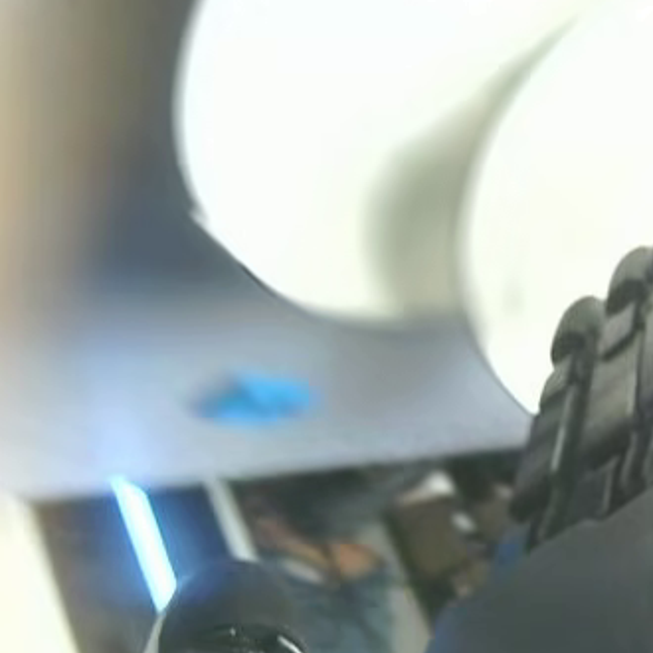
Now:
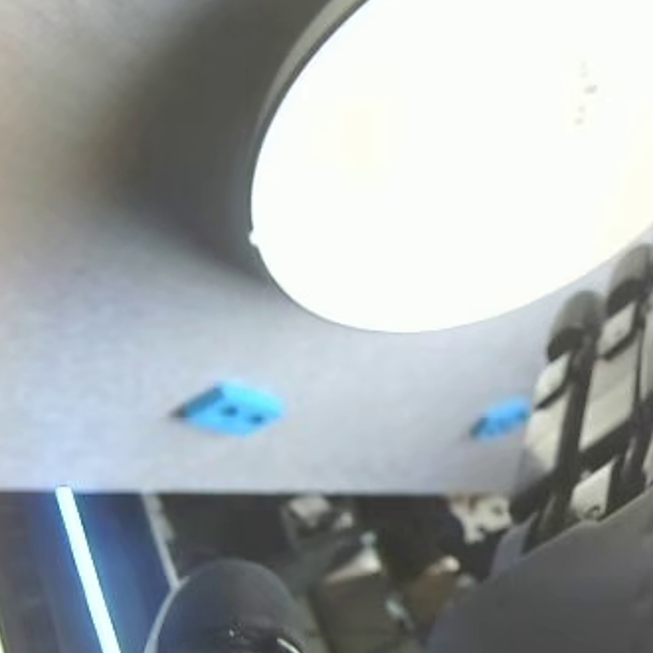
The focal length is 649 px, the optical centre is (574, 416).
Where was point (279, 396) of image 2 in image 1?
[305, 384]
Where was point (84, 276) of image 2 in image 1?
[29, 290]
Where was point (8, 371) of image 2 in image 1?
out of view
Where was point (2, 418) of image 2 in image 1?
out of view
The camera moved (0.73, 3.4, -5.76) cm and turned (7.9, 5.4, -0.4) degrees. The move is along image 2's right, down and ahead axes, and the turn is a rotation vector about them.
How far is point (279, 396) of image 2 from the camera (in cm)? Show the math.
Match in image 1: (305, 384)
Lens distortion: small
With the camera's turn undone = (305, 384) rotated by (-7.9, -5.4, 0.4) degrees = (229, 472)
Shift in y = 472 - 396 = 76 px
Pixels from centre = 472 - 416 = 56 px
Depth = (focal length * move down - pixels from centre * move ahead) / shift = (649 * 3.4 - 56 * (-5.76)) / 76 = (2206.6 - (-322.56)) / 76 = 2529.16 / 76 = 33.3 cm
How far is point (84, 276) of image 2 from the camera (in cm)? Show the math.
Match in image 1: (29, 290)
Lens distortion: small
With the camera's turn undone = (29, 290) rotated by (-7.9, -5.4, 0.4) degrees = (-72, 370)
Shift in x = -72 - 84 = -156 px
Pixels from centre = -72 - 574 = -646 px
Depth = (focal length * move right - pixels from centre * move ahead) / shift = (649 * 0.73 - (-646) * (-5.76)) / (-156) = (473.77 - 3720.96) / (-156) = -3247.19 / (-156) = 20.8 cm
